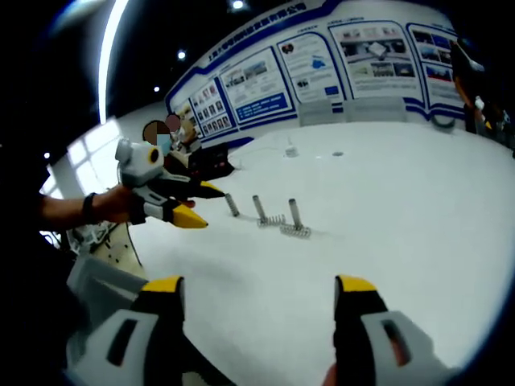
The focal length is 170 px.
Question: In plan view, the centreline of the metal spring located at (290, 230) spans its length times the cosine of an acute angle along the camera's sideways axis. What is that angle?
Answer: 39°

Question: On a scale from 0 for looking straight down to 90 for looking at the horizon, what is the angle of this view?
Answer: 64°

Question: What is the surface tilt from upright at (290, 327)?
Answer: 90°

